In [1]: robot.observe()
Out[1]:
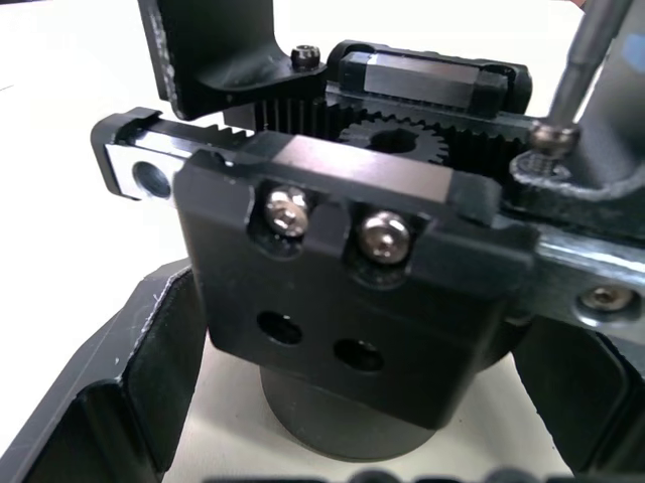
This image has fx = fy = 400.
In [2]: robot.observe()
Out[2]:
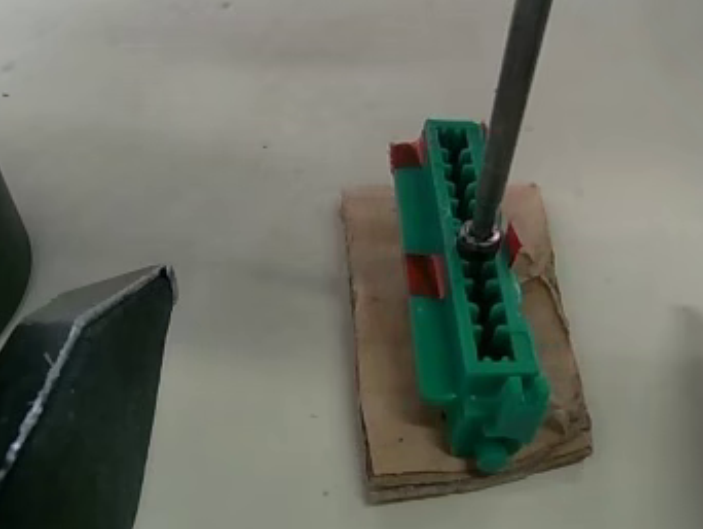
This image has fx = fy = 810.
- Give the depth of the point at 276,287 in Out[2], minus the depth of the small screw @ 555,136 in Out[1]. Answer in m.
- 0.069 metres.
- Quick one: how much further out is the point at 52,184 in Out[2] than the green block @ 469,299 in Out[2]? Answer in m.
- 0.031 metres.
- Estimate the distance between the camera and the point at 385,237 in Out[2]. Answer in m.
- 0.112 metres.
